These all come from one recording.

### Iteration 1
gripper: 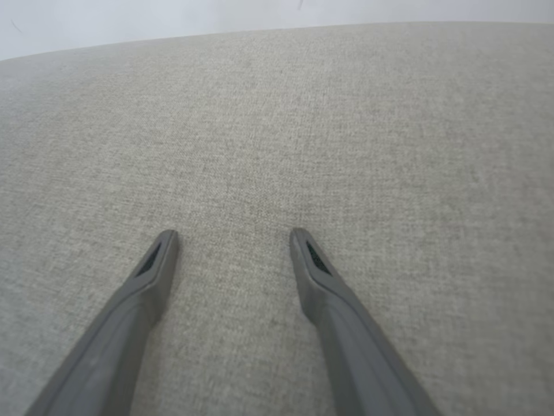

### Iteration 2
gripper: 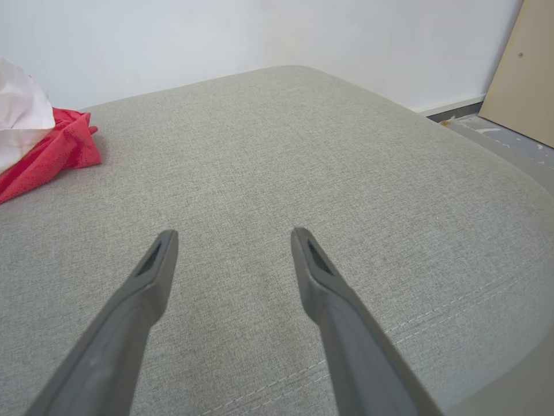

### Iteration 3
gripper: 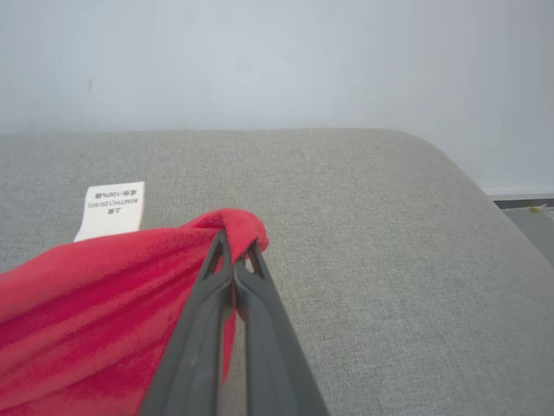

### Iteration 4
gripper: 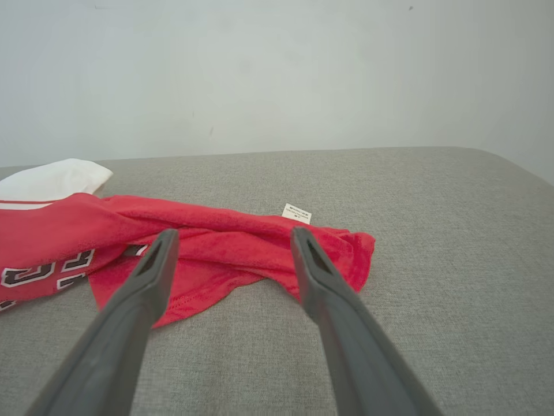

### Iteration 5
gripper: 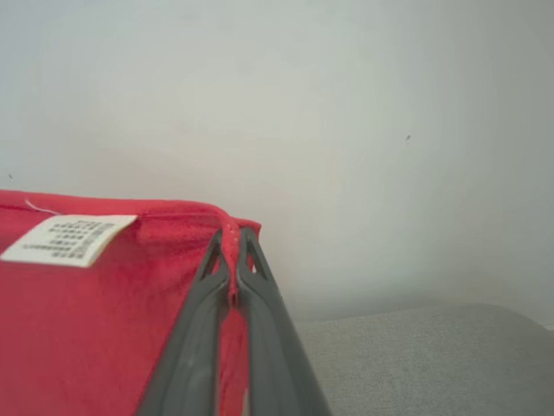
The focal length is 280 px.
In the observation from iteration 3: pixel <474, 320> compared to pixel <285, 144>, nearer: pixel <474, 320>
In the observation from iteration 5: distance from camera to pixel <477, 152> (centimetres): 43.0
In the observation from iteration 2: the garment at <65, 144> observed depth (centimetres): 23.0
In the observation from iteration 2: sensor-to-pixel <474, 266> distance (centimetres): 20.2
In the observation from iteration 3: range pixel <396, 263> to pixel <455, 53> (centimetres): 45.9
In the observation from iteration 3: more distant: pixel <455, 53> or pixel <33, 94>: pixel <455, 53>
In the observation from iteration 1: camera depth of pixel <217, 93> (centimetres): 18.1
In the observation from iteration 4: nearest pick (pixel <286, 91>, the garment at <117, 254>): garment at <117, 254>
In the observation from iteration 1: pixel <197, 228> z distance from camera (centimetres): 11.3
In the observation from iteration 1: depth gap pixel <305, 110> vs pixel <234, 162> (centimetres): 2.5
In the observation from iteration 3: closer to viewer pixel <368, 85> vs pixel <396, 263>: pixel <396, 263>
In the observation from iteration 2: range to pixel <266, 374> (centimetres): 14.5
